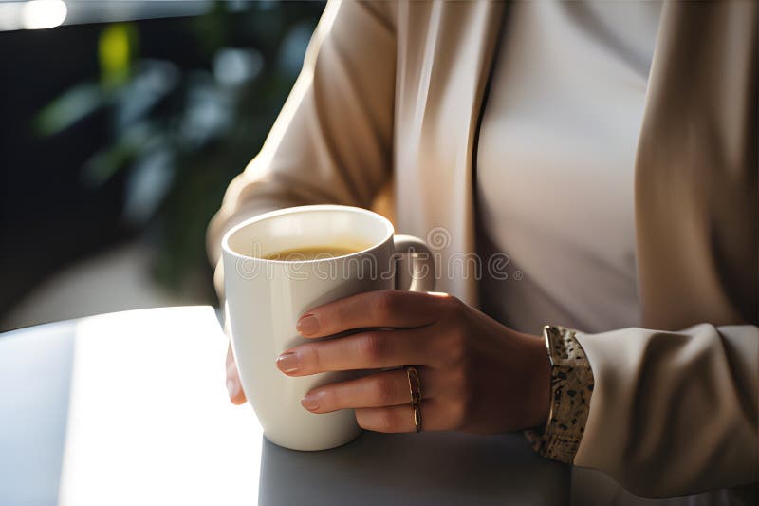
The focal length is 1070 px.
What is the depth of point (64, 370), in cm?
62.3
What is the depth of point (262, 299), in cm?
50.4
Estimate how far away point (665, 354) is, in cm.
57.4
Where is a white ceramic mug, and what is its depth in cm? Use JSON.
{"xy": [302, 292], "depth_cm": 50.0}
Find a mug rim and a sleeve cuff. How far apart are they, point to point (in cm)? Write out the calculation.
Mug rim: at (305, 210), depth ≈ 56.8 cm
Sleeve cuff: at (564, 397), depth ≈ 55.3 cm
Gap in the image plane ≈ 16.7 cm
Depth gap = 56.8 - 55.3 = 1.5 cm
Distance = √(gap in the image plane² + depth gap²) = √(16.7² + 1.5²) = 16.8 cm
